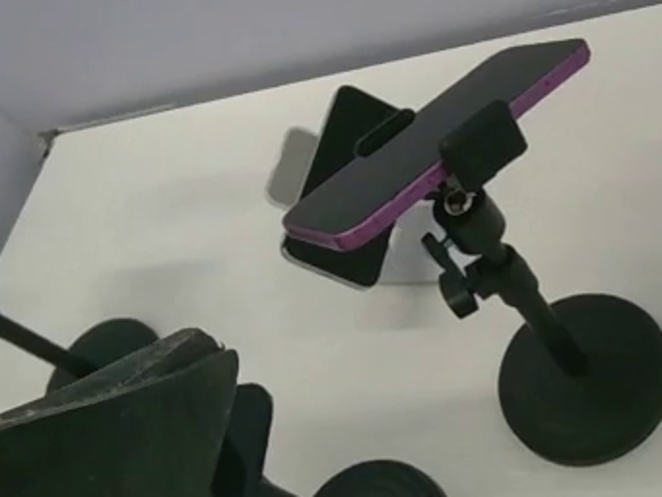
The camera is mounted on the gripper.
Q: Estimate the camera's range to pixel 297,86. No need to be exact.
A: about 84 centimetres
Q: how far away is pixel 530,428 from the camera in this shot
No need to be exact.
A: about 50 centimetres
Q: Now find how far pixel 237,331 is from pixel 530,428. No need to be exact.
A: about 28 centimetres
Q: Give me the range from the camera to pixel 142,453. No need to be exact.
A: about 12 centimetres
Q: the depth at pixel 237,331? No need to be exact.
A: about 70 centimetres
